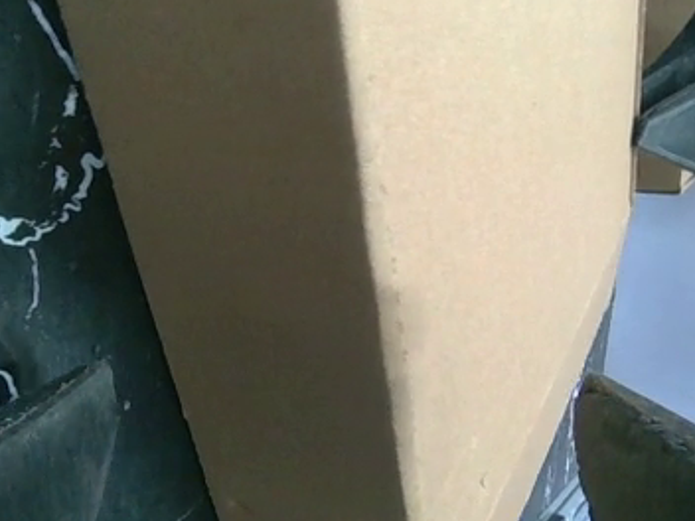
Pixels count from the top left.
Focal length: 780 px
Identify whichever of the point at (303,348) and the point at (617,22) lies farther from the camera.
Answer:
point at (617,22)
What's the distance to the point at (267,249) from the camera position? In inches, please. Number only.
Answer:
5.8
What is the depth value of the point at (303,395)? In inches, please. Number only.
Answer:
6.4
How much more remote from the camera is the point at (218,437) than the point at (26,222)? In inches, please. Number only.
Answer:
1.5
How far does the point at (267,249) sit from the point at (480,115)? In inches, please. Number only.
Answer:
2.4
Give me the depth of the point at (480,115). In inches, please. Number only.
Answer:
6.9
